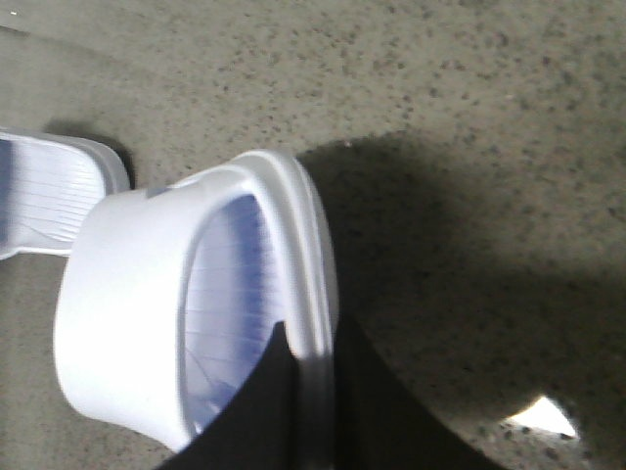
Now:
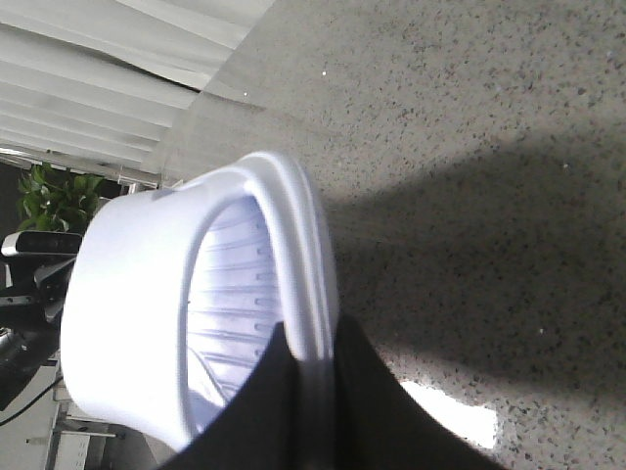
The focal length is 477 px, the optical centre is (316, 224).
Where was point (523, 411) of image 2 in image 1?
hidden
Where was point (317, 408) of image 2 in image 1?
on the gripper
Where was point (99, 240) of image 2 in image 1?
moved
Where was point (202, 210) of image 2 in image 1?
moved
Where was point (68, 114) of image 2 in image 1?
out of view
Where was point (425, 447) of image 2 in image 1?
on the gripper
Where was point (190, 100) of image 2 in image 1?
out of view
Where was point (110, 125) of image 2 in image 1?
out of view
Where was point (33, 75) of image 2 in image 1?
out of view
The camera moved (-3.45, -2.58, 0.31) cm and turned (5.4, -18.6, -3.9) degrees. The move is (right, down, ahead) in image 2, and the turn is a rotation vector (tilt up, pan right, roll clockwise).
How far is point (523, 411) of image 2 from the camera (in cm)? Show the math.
Same point in image 1: hidden, so can't triangulate
Estimated depth ≈ 19.8 cm
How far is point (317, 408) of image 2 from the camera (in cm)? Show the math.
Same point in image 1: it moves with the camera, so can't triangulate
Estimated depth ≈ 9.5 cm
